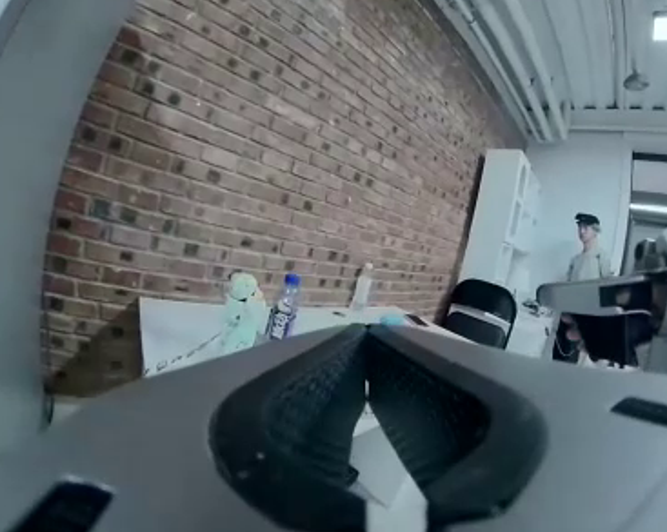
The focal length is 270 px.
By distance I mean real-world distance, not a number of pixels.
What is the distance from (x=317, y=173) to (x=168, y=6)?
2.451ft

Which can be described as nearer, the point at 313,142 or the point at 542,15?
the point at 313,142

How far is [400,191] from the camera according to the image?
51.94 inches

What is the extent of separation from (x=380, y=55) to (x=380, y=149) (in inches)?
17.54

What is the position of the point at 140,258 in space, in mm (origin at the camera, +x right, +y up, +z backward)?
(-557, -3, -732)

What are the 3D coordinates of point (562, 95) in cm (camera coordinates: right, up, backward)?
(235.3, 161.0, -188.7)

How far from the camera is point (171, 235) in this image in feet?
2.512

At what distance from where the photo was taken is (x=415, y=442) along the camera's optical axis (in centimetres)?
9.9

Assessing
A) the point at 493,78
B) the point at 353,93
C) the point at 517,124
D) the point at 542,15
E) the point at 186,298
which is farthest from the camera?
the point at 517,124

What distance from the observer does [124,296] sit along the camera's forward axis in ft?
2.417

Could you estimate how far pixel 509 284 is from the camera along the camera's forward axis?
6.470 ft

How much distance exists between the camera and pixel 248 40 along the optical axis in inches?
26.22

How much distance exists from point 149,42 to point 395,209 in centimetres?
120.2

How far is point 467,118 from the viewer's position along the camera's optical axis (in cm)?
154.9

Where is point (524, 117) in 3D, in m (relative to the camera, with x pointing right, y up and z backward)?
(1.861, 1.357, -2.028)

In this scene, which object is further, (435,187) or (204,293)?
(435,187)

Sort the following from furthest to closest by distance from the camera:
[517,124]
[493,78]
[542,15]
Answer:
[517,124] → [493,78] → [542,15]

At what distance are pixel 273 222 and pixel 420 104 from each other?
1000mm

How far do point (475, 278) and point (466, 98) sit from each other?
4.081 ft

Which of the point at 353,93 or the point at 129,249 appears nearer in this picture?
the point at 129,249

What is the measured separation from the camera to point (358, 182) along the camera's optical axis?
1.135 meters

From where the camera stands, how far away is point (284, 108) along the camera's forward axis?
826 mm

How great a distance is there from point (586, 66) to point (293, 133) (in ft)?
8.644
